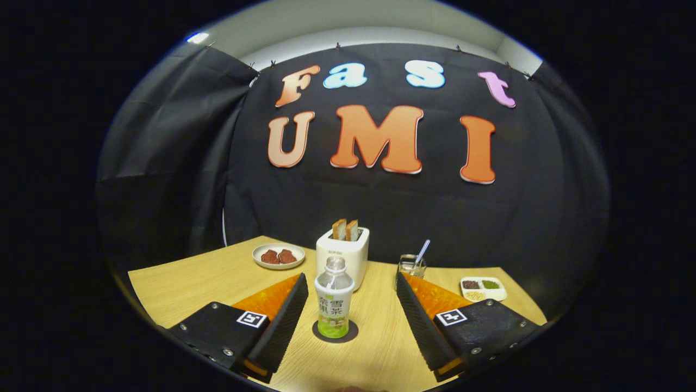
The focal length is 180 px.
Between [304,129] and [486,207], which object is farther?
[304,129]

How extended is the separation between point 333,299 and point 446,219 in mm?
470

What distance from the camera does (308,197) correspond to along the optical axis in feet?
2.276

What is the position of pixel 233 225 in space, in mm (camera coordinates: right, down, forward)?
(-697, 151, 871)

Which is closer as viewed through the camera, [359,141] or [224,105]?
[359,141]

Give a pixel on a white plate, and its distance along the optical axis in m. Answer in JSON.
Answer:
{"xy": [278, 256], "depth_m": 0.537}

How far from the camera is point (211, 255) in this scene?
0.471m

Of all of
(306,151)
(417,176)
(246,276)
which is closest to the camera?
(246,276)

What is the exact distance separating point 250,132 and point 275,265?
2.755 ft

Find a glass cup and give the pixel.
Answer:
(411,266)

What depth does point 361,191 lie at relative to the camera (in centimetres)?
60.9

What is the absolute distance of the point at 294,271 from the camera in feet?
1.550

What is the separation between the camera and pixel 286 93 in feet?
2.425

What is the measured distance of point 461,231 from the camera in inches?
19.83

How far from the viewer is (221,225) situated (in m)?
0.857

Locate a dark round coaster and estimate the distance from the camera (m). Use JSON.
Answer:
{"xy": [352, 334], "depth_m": 0.238}

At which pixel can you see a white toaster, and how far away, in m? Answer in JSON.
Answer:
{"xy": [343, 251], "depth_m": 0.381}

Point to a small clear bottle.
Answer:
[334, 299]

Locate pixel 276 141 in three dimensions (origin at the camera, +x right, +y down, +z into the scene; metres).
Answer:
(-0.363, -0.339, 0.751)

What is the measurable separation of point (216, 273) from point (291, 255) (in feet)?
0.874

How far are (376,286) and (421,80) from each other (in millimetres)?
838

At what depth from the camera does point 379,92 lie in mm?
562

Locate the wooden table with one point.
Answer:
[190,283]
